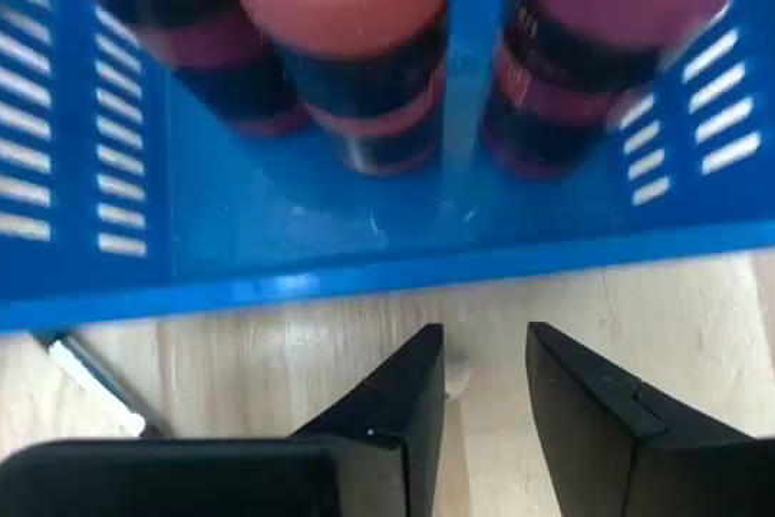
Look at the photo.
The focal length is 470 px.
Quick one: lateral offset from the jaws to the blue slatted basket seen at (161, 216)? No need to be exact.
left 87 mm

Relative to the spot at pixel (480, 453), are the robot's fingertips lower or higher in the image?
higher

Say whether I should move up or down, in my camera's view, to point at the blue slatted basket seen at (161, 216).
up

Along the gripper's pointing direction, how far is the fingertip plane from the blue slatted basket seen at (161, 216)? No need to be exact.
23 mm

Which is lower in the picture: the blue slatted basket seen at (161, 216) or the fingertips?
the fingertips

